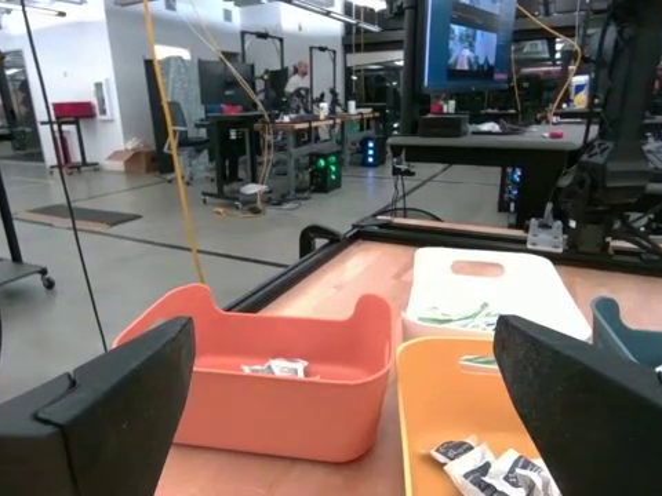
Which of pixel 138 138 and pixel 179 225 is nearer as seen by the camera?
pixel 179 225

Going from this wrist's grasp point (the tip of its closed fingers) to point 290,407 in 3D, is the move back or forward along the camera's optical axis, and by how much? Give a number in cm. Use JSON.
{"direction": "forward", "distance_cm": 18.1}

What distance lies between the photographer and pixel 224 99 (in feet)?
12.367

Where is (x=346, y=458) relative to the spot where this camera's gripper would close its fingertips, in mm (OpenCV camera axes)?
(8, 126, 199)

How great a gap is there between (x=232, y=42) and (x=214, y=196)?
6.197ft

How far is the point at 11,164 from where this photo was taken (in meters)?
4.857

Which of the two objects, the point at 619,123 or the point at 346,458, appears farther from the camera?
the point at 619,123

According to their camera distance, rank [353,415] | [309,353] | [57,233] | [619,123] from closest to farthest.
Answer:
[353,415] → [309,353] → [619,123] → [57,233]

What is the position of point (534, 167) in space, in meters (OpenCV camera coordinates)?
(0.457, -0.182, 1.038)

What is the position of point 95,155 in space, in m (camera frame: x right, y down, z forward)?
(-2.660, -1.053, 4.864)

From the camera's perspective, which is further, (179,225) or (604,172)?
(179,225)

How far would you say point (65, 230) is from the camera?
3.252m

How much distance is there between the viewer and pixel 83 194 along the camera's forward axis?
4.056 metres

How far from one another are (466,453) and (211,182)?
4088 mm

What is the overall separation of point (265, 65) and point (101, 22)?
167.4 centimetres

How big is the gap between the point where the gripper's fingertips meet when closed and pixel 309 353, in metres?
0.324

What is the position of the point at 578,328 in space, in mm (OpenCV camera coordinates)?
(197, 64, 367)

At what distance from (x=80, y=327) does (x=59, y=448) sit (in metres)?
2.197

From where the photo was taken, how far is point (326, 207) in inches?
144.57

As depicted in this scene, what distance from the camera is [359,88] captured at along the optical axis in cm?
484.3

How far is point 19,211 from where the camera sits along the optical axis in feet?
11.982

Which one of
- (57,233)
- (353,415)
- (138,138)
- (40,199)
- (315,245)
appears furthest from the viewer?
(138,138)

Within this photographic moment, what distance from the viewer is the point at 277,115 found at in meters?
3.882

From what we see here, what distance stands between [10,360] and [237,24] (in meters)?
3.974

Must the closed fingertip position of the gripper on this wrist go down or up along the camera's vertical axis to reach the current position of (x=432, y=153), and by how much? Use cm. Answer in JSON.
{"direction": "up", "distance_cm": 25.7}

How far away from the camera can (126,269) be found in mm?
2509

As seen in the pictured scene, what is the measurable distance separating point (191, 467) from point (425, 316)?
24.4cm
